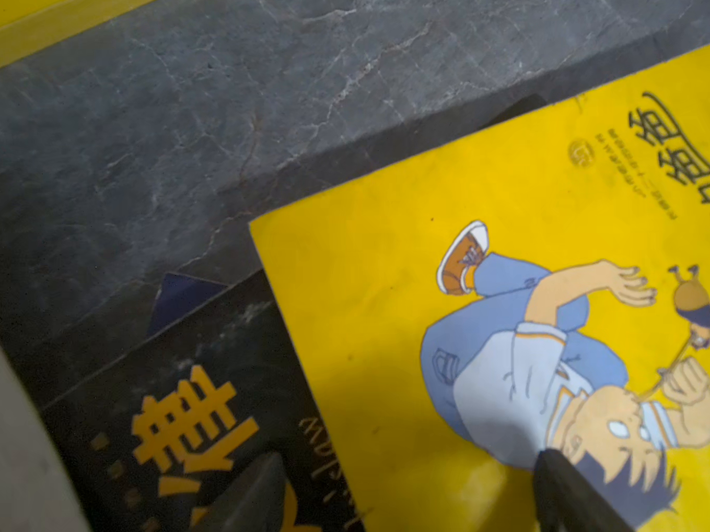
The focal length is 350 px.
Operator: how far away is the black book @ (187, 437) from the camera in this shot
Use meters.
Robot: 0.103
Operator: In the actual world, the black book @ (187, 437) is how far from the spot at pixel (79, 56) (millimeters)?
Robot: 142
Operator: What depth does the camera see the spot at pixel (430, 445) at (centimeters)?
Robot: 9.1
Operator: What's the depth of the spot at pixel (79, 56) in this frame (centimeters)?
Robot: 15.3
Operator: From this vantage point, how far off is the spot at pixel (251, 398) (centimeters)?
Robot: 10.6
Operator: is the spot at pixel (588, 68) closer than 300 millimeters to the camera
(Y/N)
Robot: Y
